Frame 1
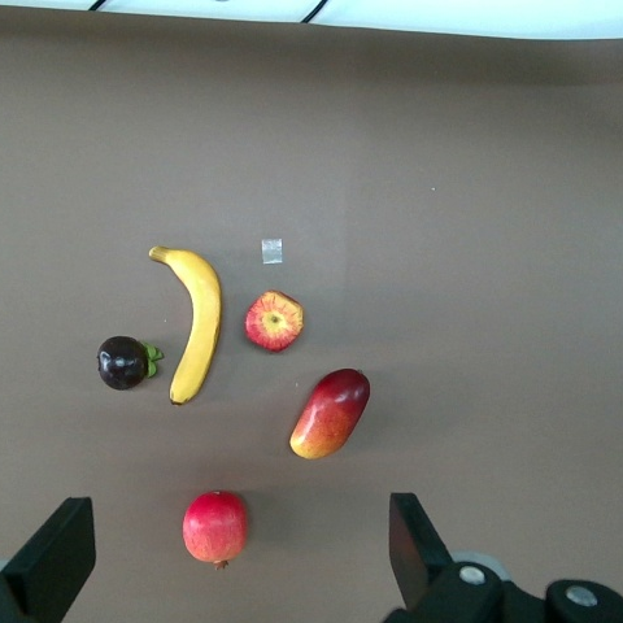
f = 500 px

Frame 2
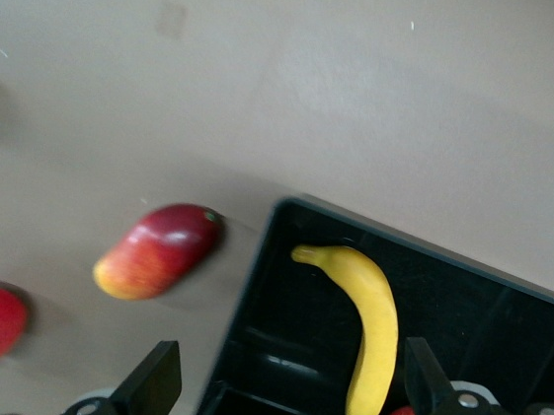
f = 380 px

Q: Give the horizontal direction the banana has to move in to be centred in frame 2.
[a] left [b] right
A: a
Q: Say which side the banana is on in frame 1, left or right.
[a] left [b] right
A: a
